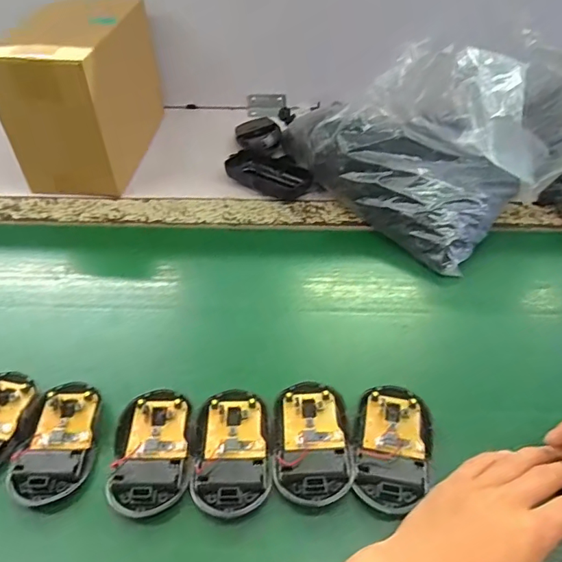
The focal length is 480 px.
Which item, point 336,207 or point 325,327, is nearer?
point 336,207

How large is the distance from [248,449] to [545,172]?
1.418ft

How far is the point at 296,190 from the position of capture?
22.82 inches

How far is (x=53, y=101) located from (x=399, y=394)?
18.11 inches

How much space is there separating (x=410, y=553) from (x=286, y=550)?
92 millimetres

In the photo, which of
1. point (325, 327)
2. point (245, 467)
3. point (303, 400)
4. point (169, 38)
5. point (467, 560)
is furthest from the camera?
point (169, 38)

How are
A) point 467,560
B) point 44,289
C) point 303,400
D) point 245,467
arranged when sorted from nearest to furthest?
point 467,560 → point 245,467 → point 303,400 → point 44,289

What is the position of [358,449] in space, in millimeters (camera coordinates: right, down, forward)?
(58, 126, 357)

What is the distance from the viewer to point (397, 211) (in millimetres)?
500

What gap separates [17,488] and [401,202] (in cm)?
41.8

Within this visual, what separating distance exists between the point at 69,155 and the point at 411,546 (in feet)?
1.717

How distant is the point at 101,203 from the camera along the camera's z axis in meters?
0.580

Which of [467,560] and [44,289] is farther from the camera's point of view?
[44,289]

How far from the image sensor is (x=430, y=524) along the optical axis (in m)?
0.290

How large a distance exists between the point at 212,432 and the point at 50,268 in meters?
0.273

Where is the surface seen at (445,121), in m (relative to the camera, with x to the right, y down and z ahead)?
(0.173, -0.168, 0.501)

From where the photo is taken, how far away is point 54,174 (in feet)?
1.897

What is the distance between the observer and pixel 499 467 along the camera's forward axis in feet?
1.076

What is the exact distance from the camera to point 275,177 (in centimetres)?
59.4

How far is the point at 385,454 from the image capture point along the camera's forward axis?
1.149 feet

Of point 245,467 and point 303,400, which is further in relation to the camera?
point 303,400

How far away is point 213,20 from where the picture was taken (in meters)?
0.970

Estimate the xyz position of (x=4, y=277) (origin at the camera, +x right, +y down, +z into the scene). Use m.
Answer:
(-0.290, -0.003, 0.499)
